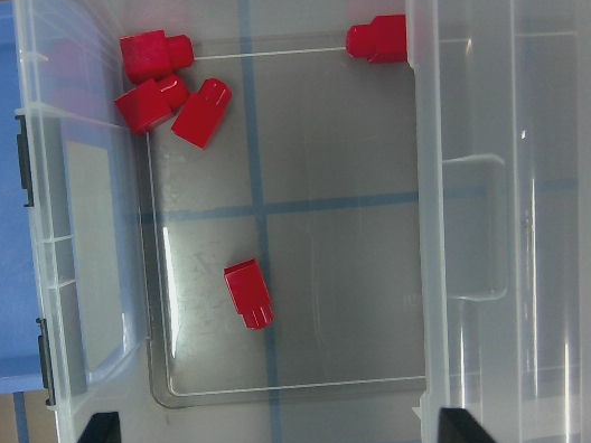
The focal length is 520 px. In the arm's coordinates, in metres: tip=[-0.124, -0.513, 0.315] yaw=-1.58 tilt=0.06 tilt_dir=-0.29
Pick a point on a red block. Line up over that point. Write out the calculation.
Red block: at (246, 285)
Spot straight below the gripper: (247, 286)
Offset right in the image ≈ 0.000 m
Offset up in the image ≈ 0.000 m
Image right, in the arm's axes = (cos(yaw), sin(yaw)) = (cos(-1.58), sin(-1.58)) = (-0.009, -1.000)
Image up, in the arm's axes = (-sin(yaw), cos(yaw)) = (1.000, -0.009)
Move = offset right · image right + offset up · image up = 0.000 · (-0.009, -1.000) + 0.000 · (1.000, -0.009) = (0.000, 0.000) m
New position = tip + move = (-0.124, -0.513) + (0.000, 0.000) = (-0.124, -0.513) m
Length of the move = √(0.000² + 0.000²) = 0.000 m
Lined up to begin with (within 0.02 m)? 0.000 < 0.02, so yes
